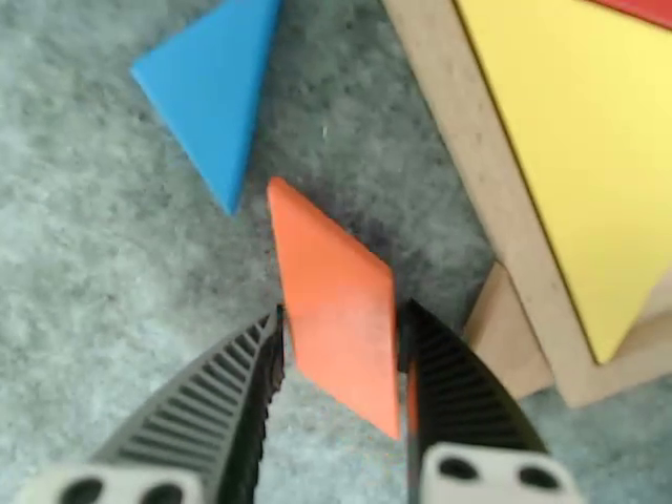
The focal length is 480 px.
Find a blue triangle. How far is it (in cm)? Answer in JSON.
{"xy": [211, 85], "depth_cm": 8.9}
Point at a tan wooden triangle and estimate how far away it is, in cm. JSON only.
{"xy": [509, 334], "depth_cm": 11.1}
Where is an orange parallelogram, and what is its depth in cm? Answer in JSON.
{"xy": [336, 309], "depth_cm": 10.7}
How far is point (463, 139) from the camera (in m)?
0.09
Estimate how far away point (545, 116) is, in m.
0.09
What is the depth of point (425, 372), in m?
0.10
